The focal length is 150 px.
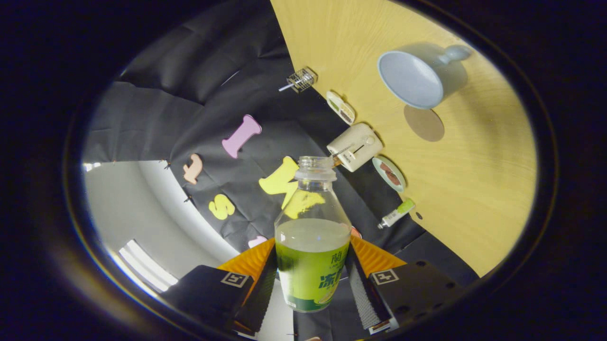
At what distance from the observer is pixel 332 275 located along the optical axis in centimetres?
9.9

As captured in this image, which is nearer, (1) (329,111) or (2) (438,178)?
(2) (438,178)

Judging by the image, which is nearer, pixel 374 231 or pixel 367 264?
pixel 367 264

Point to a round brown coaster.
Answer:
[423,123]

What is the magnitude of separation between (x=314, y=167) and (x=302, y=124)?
69.0 cm

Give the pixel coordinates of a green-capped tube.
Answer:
(396,214)

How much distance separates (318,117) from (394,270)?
30.45 inches

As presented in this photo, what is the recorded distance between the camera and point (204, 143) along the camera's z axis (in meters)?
0.778

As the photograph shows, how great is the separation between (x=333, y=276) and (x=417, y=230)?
108.9 cm

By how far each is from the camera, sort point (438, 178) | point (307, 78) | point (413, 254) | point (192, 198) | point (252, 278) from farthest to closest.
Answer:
point (192, 198) → point (413, 254) → point (307, 78) → point (438, 178) → point (252, 278)

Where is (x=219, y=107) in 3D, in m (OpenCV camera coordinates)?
(-0.546, -0.469, 0.736)

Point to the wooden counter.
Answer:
(474, 189)

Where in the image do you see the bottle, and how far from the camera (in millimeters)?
(312, 237), 96 millimeters

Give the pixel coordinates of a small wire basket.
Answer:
(301, 79)

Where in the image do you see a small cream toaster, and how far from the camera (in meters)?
(355, 147), 0.501 meters

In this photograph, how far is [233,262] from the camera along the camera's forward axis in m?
0.083

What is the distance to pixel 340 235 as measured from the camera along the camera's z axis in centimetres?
10.1

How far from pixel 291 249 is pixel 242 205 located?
0.855 metres

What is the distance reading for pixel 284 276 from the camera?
103 mm

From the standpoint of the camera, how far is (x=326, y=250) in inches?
3.72

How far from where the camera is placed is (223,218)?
2.862 ft

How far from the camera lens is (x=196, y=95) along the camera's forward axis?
0.649 m

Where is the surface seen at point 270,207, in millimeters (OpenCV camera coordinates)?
(-215, 225, 842)
